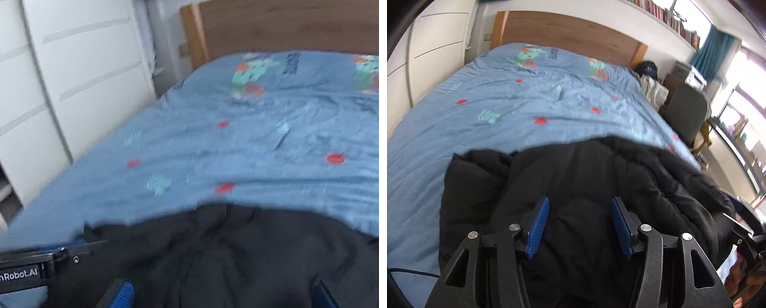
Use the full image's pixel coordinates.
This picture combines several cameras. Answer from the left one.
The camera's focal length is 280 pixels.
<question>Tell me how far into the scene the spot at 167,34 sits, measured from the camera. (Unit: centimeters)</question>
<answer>I'd estimate 183.4 centimeters.</answer>
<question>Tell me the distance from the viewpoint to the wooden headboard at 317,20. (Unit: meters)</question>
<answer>1.258 meters from the camera.</answer>
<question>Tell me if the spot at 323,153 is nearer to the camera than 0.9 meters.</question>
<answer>Yes.</answer>
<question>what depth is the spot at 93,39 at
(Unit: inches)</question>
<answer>Depth: 54.2 inches.</answer>
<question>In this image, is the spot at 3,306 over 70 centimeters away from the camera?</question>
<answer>No.</answer>
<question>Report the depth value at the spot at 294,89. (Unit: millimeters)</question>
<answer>The camera is 1067 millimeters from the spot at 294,89.</answer>
